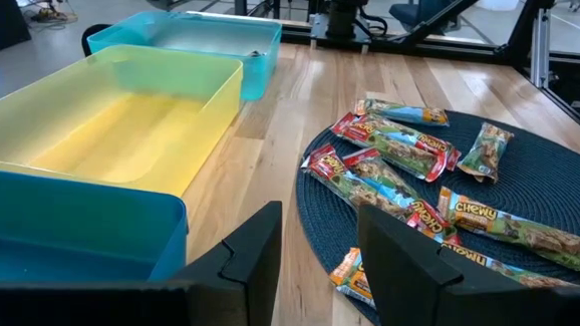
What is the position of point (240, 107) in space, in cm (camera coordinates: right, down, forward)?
(-7.3, -8.1, 48.0)

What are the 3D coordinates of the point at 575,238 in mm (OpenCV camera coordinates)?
(251, 66, 277)

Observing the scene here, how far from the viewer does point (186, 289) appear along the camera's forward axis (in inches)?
1.36

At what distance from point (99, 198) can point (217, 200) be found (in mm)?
115

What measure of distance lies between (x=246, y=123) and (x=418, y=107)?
0.244 metres

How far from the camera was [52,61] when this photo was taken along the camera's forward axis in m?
2.626

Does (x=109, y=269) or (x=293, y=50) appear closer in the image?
(x=109, y=269)

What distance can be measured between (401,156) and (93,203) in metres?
0.304

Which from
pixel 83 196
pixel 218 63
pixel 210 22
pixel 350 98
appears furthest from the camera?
pixel 210 22

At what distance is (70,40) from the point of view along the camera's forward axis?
300.1 centimetres

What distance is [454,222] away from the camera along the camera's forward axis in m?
0.303

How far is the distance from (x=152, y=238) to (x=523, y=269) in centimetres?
30.5

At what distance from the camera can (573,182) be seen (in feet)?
1.215

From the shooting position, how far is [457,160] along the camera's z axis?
378mm

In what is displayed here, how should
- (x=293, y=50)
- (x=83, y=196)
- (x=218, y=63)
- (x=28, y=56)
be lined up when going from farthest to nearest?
(x=28, y=56)
(x=293, y=50)
(x=218, y=63)
(x=83, y=196)

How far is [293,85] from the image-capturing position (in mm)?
548

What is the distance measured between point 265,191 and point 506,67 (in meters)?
0.618

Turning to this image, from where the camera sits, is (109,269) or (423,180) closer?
(109,269)

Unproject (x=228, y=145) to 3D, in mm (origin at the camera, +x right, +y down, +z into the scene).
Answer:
(-76, -21, 403)

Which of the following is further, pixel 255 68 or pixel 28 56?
pixel 28 56

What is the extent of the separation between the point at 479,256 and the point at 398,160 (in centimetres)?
13.2

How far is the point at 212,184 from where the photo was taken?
347 millimetres

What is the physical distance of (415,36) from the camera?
0.679 m
